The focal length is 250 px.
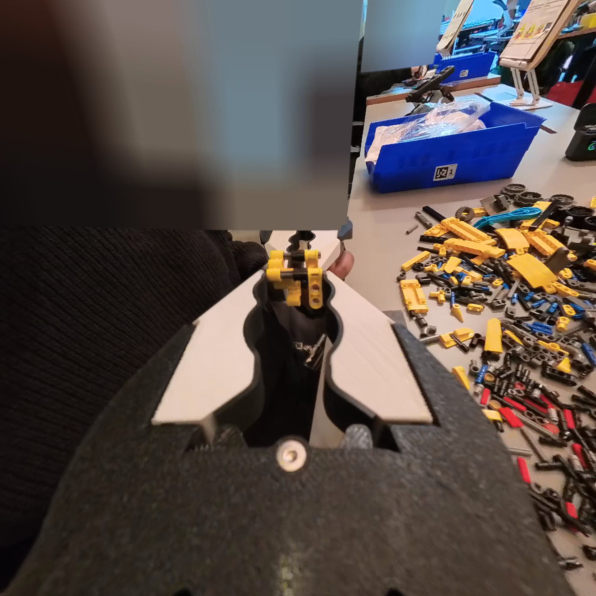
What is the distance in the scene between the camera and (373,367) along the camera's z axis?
0.077 meters

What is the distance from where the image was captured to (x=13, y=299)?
6.13 inches

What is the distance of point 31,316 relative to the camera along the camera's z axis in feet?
0.532

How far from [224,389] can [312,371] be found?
0.343 metres

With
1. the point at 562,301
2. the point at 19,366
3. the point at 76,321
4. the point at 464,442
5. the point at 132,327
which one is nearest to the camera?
the point at 464,442

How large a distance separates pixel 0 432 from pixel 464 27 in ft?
25.295

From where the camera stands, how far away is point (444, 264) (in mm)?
356

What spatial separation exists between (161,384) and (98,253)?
0.599 ft

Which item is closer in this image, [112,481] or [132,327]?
[112,481]

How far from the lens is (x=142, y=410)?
6.5 cm

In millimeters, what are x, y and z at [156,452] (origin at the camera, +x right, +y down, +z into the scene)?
(-32, 35, 56)

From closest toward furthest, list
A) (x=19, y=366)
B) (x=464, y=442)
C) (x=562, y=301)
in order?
(x=464, y=442) → (x=19, y=366) → (x=562, y=301)

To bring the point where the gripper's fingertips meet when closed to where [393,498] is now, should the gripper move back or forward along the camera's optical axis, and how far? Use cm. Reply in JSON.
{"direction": "back", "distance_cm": 10.7}

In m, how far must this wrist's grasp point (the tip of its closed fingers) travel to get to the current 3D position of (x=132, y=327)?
0.162

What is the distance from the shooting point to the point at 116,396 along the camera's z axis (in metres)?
0.068

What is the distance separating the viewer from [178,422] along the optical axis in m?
0.062

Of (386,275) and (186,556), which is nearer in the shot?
(186,556)

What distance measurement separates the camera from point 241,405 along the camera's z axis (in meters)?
0.068

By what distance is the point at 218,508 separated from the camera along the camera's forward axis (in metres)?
0.045

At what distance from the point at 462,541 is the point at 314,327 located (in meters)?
0.391

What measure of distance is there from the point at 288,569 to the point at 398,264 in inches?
15.40

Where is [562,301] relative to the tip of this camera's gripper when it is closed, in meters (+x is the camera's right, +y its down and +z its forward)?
(0.304, 0.019, 0.135)

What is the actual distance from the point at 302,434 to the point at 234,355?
0.224m

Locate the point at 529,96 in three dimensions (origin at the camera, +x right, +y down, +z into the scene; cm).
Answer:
(103.4, -90.1, 111.6)

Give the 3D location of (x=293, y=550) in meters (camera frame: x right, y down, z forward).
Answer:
(-0.001, 0.041, 0.040)

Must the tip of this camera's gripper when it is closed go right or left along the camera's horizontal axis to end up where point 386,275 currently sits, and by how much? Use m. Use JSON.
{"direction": "right", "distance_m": 0.132}
